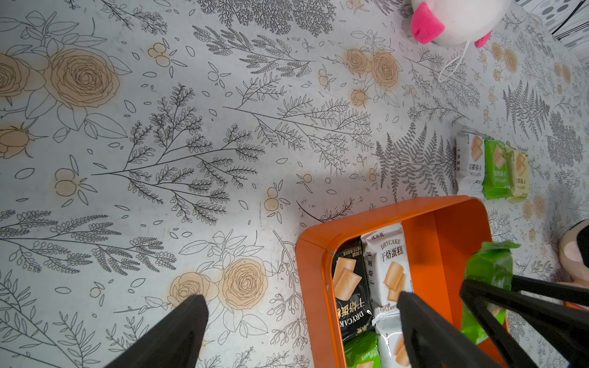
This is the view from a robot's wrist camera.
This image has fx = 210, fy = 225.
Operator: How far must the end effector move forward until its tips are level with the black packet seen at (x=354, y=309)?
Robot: Estimated 1.8 in.
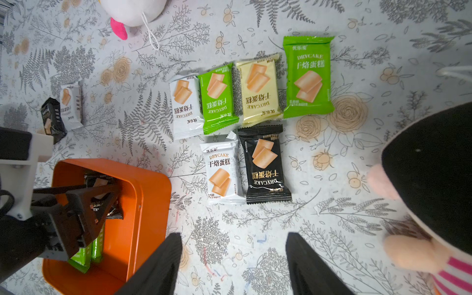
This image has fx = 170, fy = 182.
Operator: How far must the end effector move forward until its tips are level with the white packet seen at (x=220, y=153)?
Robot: Estimated 5.0 in.
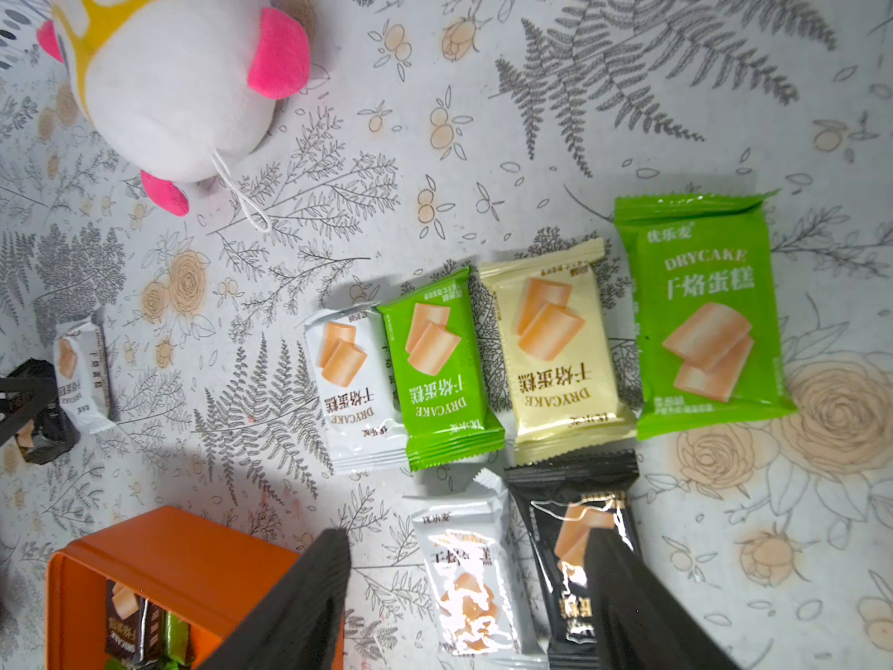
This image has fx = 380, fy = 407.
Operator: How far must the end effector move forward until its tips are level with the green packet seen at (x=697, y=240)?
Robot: Estimated 2.9 in.
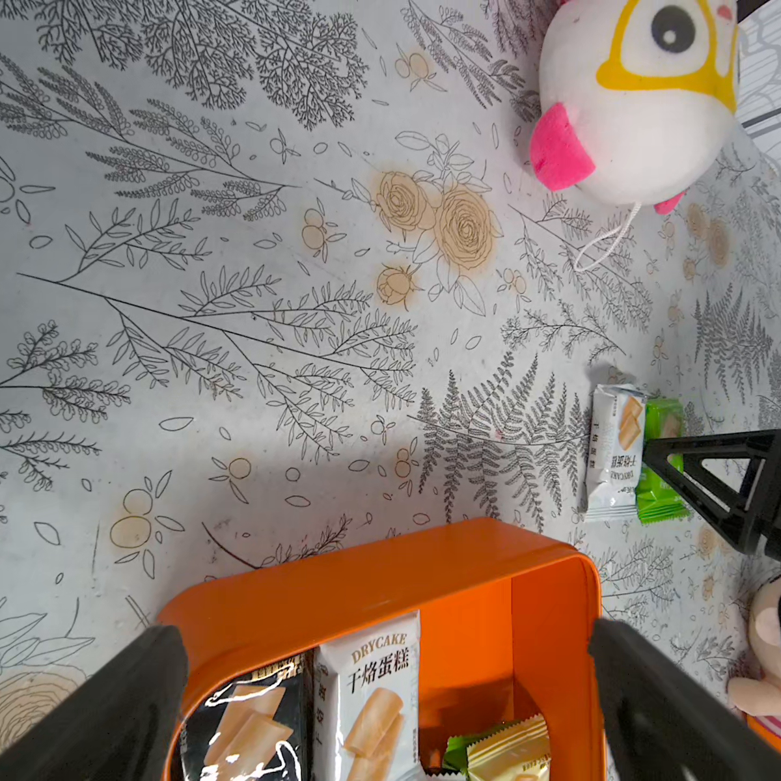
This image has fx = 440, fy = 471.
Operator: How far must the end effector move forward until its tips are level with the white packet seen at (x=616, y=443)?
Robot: Estimated 6.8 in.
